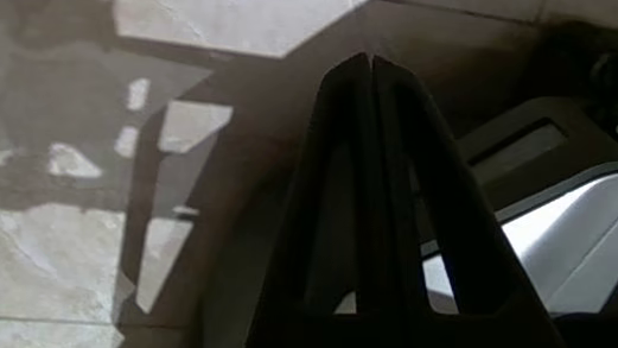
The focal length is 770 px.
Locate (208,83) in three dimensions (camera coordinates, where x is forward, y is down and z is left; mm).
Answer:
(578, -68, 77)

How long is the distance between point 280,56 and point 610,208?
10.90 inches

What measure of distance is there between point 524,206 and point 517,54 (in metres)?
0.268

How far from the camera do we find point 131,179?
2.009 feet

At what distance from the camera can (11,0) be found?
0.518m

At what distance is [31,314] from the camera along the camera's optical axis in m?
0.670

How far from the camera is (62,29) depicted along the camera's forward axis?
53.4cm

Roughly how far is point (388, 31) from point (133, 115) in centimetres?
20.3

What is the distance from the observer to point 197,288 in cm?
68.8

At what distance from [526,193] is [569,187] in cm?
2.1

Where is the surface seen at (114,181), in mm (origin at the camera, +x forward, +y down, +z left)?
(611, 5, 154)

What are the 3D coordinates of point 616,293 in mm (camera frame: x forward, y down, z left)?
(418, 63, -163)

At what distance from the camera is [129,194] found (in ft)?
2.033

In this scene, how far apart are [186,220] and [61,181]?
0.348 ft

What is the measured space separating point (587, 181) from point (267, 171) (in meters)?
0.306

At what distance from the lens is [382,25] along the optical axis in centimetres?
57.7

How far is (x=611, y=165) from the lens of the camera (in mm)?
376

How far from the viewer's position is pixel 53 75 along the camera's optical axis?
552 millimetres
